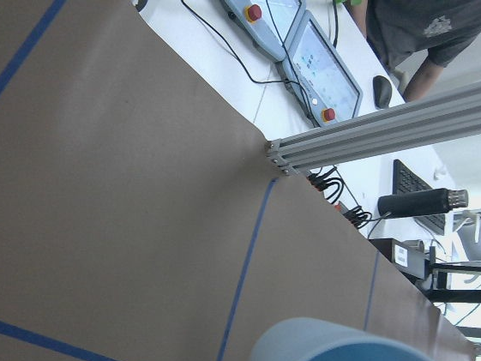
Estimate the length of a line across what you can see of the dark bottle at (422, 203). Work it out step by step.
True span ≈ 6.4 cm
Endpoints: (421, 191), (424, 214)
Span in pixels = √((424 - 421)² + (214 - 191)²) = 23 px
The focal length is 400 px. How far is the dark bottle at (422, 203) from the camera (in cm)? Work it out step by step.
Distance from the camera = focal length · true span / span in pixels = 400 · 6.4 / 23 = 111.3 cm
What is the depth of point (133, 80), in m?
0.499
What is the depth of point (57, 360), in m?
0.399
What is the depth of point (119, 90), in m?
0.483
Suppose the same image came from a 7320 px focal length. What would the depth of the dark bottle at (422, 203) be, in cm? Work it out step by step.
Distance from the camera = focal length · true span / span in pixels = 7320 · 6.4 / 23 = 2036.9 cm
